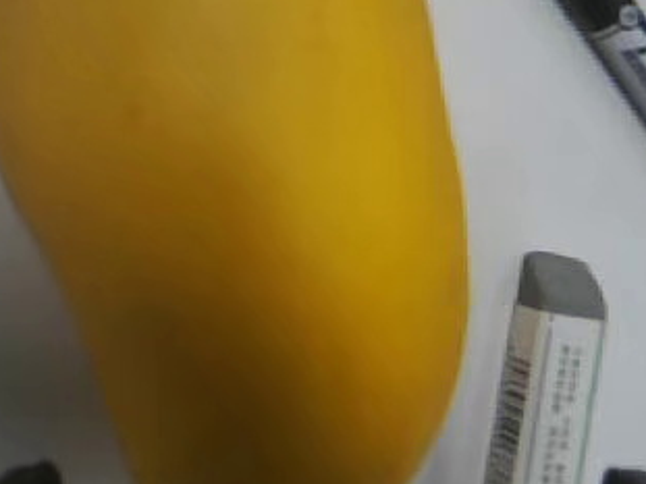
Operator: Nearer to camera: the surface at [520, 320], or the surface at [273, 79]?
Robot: surface at [273, 79]
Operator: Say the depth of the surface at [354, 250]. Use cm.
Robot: 11.9
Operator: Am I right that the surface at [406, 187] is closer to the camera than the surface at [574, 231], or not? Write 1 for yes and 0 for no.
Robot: 1
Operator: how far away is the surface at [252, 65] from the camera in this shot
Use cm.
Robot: 11.4
